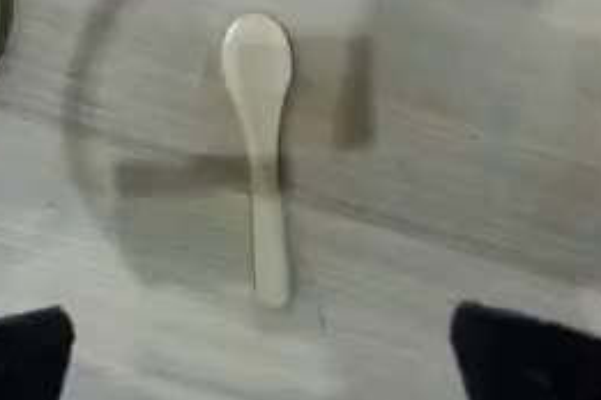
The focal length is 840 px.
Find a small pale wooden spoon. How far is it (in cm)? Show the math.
Location: (256, 42)
Edge pixels: (256, 14), (256, 293)
Span in the image = 293 - 14 = 279 px
Actual span: about 10.5 cm
Depth = focal length * actual span / span in the image = 840 * 10.5 / 279 = 31.6 cm
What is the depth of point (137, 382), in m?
0.352
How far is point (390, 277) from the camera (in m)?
0.332
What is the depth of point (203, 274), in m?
0.334
